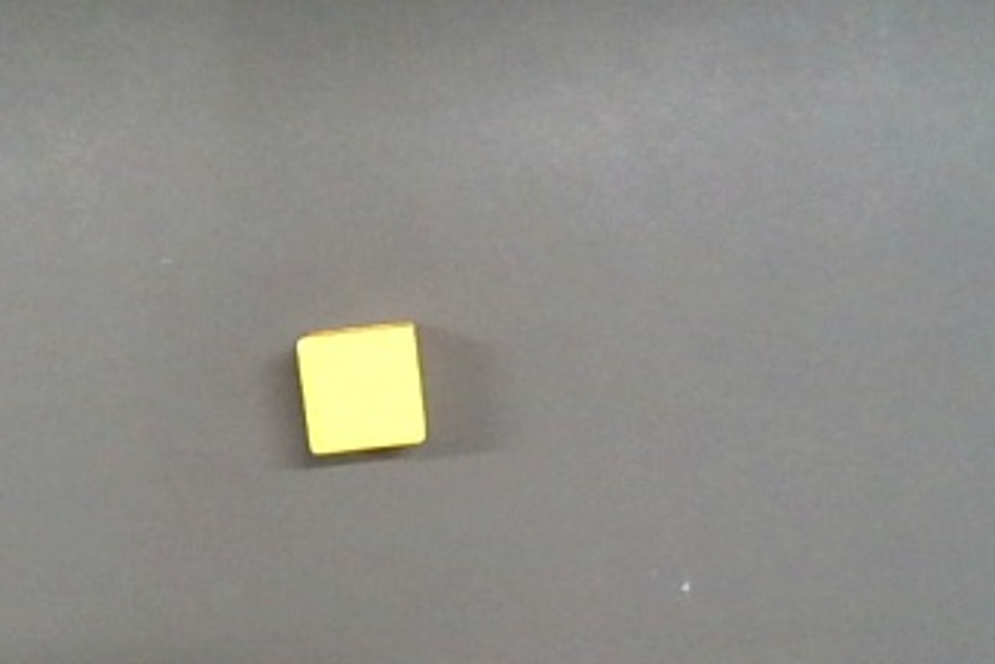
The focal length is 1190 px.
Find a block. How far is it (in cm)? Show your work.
Pixel: (356, 371)
Opposite edges: (355, 330), (369, 448)
Span in pixels = sqrt((369 - 355)^2 + (448 - 330)^2) = 119 px
Real span: about 5.2 cm
Depth = focal length * real span / span in pixels = 1190 * 5.2 / 119 = 52.0 cm
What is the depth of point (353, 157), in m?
0.535
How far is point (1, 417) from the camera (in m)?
0.562
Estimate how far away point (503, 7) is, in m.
0.522
